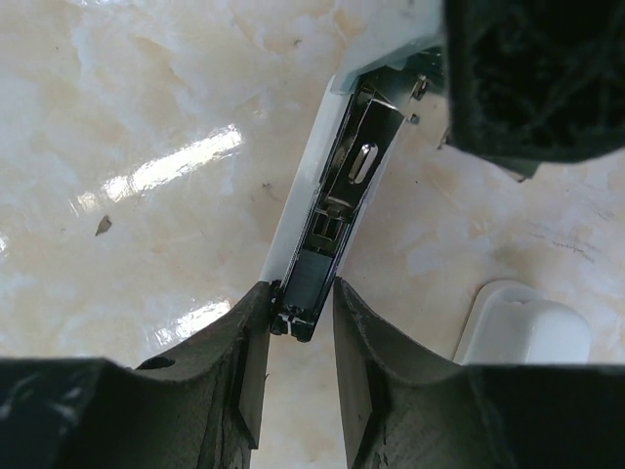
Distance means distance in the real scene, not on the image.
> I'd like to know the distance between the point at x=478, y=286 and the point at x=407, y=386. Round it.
~14cm
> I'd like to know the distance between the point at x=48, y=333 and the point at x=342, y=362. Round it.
~13cm
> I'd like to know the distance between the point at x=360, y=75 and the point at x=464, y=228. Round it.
~8cm
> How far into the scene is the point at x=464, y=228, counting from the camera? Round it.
~16cm
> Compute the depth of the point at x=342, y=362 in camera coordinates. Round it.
~11cm
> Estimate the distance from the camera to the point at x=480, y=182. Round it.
~16cm
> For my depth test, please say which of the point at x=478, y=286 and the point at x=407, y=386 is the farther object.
the point at x=478, y=286
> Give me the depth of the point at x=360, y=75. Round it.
~11cm
